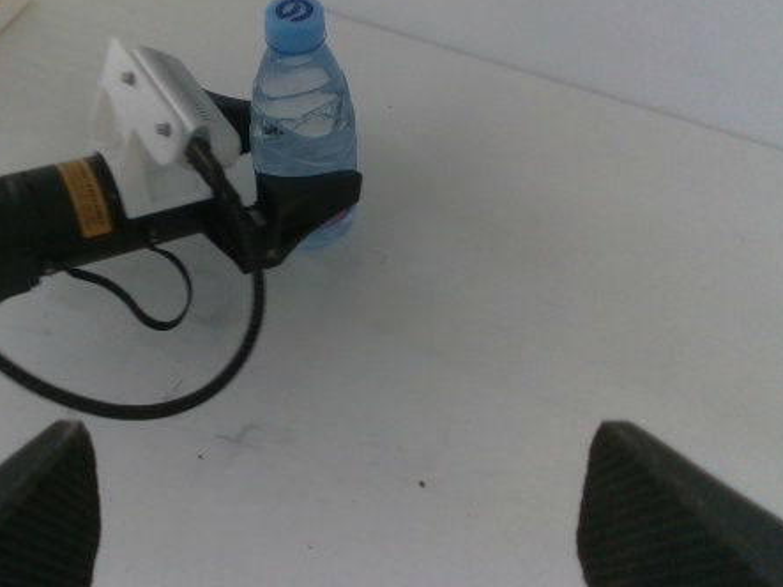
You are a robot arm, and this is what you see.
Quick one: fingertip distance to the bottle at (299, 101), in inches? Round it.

13 inches

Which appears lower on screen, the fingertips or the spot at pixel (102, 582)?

the spot at pixel (102, 582)

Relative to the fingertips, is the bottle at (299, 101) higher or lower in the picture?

higher

